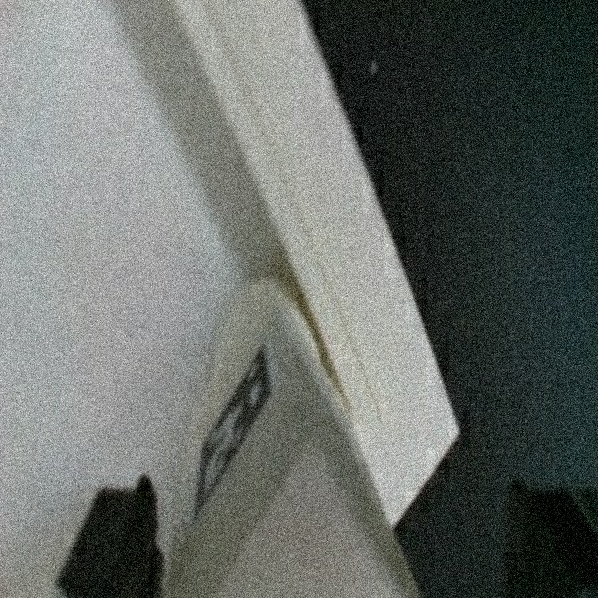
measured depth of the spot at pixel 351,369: 13 cm
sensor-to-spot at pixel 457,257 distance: 16 cm
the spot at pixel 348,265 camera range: 12 cm
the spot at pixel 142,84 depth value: 13 cm
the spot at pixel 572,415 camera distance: 18 cm
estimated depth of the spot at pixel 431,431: 14 cm
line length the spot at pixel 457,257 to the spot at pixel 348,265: 6 cm
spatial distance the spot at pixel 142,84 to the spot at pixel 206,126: 2 cm
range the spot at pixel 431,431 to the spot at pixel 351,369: 3 cm
